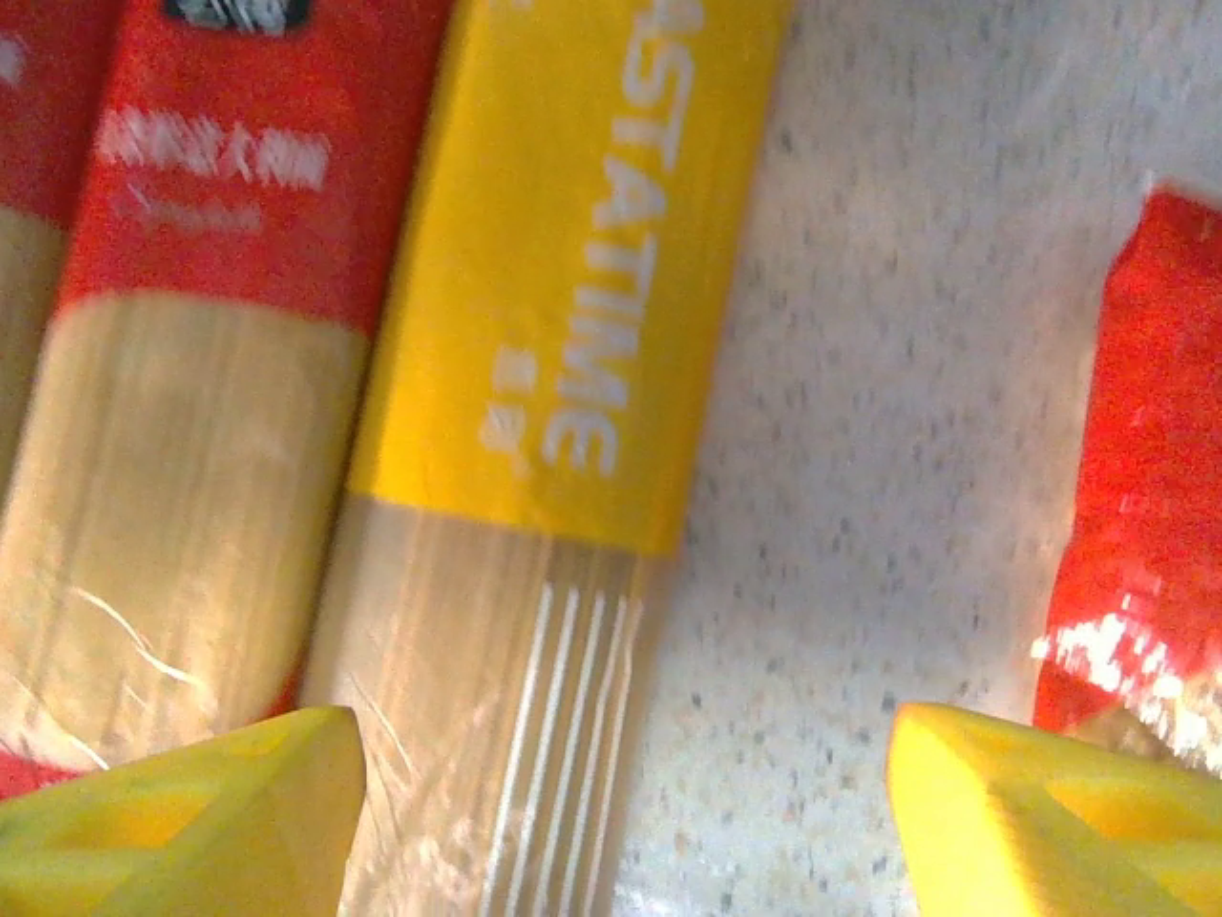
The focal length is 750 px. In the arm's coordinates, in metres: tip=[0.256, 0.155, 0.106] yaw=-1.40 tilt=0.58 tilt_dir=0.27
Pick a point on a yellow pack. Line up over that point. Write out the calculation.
Yellow pack: at (562, 287)
Spot straight below the gripper: (645, 660)
Offset right in the image ≈ -0.016 m
Offset up in the image ≈ 0.082 m
Image right, in the arm's axes = (cos(yaw), sin(yaw)) = (cos(-1.40), sin(-1.40)) = (0.170, -0.985)
Image up, in the arm's axes = (-sin(yaw), cos(yaw)) = (0.985, 0.170)
Move = offset right × image right + offset up × image up = -0.016 × (0.170, -0.985) + 0.082 × (0.985, 0.170) = (0.078, 0.030) m
Goal = tip + move = (0.256, 0.155) + (0.078, 0.030) = (0.334, 0.185) m
Length of the move = √(0.078² + 0.030²) = 0.084 m
Lined up before the move (within 0.02 m)? 0.084 ≥ 0.02, so no
